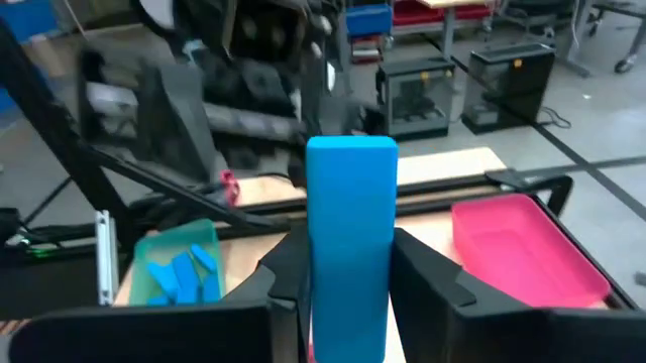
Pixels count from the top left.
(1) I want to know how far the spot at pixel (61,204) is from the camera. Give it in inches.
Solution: It's about 89.6 in away.
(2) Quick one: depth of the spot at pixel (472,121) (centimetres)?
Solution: Around 245.0 cm.
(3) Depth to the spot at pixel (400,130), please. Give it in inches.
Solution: 93.9 in.
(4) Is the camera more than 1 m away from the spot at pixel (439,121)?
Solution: yes
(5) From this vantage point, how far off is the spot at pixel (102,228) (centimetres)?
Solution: The depth is 54.6 cm.
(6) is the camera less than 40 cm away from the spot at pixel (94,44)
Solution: yes
